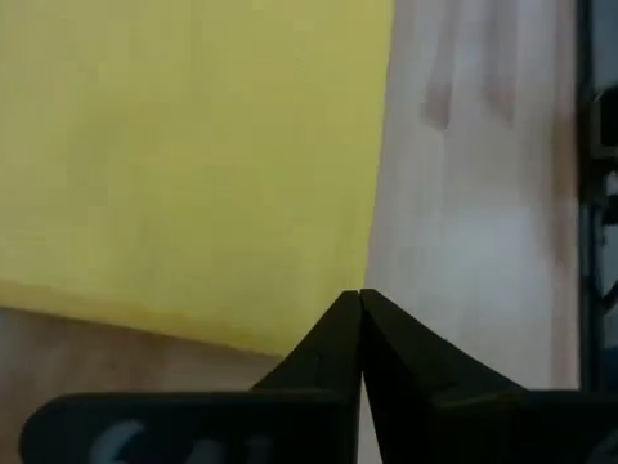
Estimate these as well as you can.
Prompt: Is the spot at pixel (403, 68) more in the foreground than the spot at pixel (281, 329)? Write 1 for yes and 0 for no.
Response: 0

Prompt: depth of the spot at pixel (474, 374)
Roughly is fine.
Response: About 6 centimeters.

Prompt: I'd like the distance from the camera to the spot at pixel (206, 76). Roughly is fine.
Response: About 13 centimeters.

